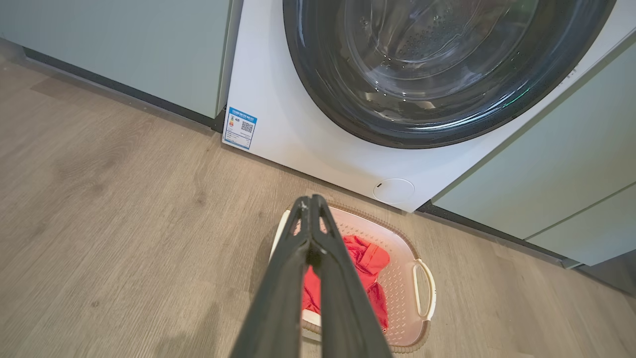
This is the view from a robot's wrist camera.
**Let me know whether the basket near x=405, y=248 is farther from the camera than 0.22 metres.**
Yes.

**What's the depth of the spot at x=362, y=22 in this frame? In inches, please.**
Approx. 16.6 inches.

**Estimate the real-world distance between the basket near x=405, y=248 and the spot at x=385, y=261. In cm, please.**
Approx. 4.9 centimetres.

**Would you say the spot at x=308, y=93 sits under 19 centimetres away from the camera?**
No.

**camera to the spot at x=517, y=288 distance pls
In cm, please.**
Approx. 78.3 centimetres.

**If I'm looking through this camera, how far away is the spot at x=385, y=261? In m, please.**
Approx. 0.514 metres.

